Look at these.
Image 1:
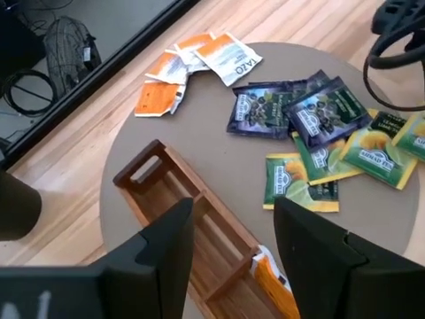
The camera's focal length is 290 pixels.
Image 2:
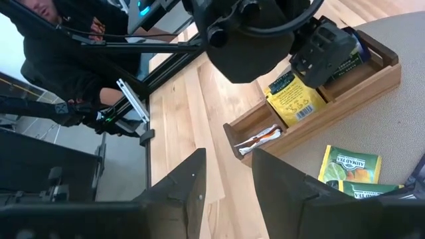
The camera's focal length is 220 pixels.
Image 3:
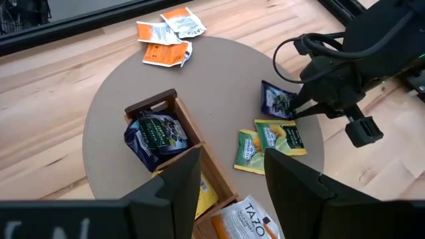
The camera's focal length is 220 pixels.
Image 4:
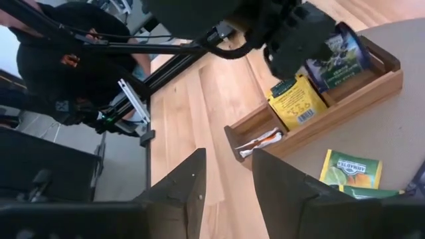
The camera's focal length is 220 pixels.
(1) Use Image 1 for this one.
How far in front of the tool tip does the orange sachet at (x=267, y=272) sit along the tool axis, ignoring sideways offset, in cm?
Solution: Approx. 9.5 cm
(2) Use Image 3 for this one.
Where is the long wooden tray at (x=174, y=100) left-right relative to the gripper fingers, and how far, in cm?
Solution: 6.6 cm to the left
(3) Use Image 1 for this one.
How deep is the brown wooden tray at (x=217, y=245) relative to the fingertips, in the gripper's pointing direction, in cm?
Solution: Approx. 16.4 cm
